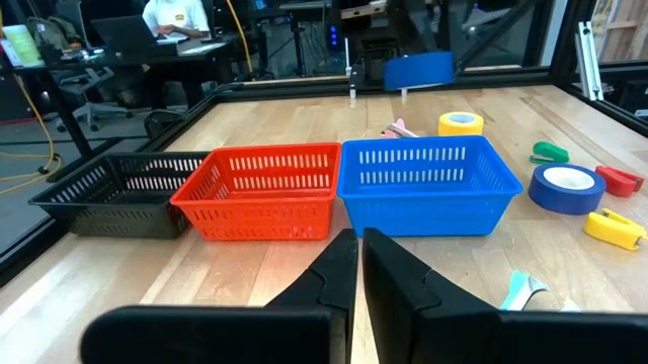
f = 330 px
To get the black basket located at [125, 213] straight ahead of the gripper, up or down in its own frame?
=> down
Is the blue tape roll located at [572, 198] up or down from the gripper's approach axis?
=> down
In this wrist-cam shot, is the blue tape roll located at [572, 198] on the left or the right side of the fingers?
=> right
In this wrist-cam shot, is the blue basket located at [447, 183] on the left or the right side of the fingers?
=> right
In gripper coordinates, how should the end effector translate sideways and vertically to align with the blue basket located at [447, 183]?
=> 128mm right and 72mm down
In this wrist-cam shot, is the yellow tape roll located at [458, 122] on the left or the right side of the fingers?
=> right
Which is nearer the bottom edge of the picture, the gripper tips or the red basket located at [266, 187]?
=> the gripper tips
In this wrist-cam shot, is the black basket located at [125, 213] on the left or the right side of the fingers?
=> left
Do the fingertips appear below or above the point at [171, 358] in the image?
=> above
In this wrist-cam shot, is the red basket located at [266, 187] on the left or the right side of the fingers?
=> left
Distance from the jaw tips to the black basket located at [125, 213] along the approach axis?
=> 193mm
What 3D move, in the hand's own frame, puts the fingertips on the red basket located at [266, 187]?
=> 85mm left, 85mm down and 282mm forward
